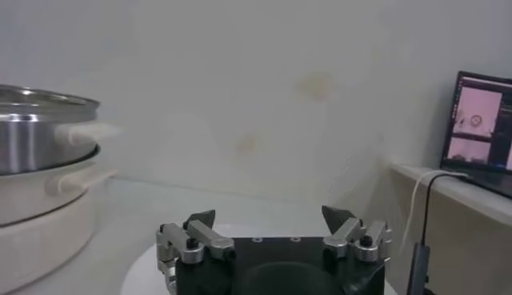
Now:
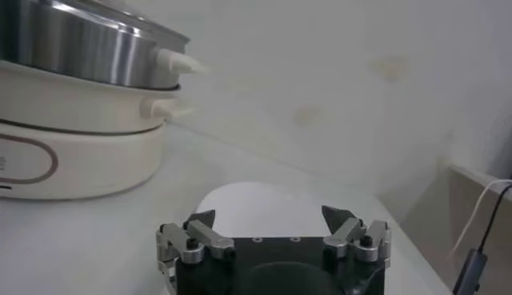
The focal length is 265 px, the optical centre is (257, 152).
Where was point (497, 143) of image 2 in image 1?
[422, 138]
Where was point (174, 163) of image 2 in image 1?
[115, 223]
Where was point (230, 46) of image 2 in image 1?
[161, 93]
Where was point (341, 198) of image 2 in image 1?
[293, 219]
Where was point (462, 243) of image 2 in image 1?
[408, 238]
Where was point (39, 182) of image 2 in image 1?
out of view
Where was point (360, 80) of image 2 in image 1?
[290, 103]
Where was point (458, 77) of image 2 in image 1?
[375, 86]
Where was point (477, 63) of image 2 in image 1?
[387, 72]
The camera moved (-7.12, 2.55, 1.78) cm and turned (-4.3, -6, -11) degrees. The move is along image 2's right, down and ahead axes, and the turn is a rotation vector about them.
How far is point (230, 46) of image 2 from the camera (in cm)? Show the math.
In image 1: (161, 93)
Lens distortion: small
Corrected for the turn = (161, 93) rotated by (4.3, 6, 11) degrees = (204, 59)
Shift in x = 204 - 230 = -26 px
Pixels from centre = 204 - 257 = -53 px
Depth = (focal length × move right - pixels from centre × move ahead) / shift = (265 × (-7.12) - (-53) × 1.78) / (-26) = (-1886.8 - (-94.34)) / (-26) = -1792.46 / (-26) = 68.9 cm
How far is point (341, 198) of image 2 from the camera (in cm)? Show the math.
In image 1: (293, 219)
Lens distortion: small
Corrected for the turn = (293, 219) rotated by (4.3, 6, 11) degrees = (309, 208)
Shift in x = 309 - 341 = -32 px
Pixels from centre = 309 - 257 = 52 px
Depth = (focal length × move right - pixels from centre × move ahead) / shift = (265 × (-7.12) - 52 × 1.78) / (-32) = (-1886.8 - 92.56) / (-32) = -1979.36 / (-32) = 61.9 cm
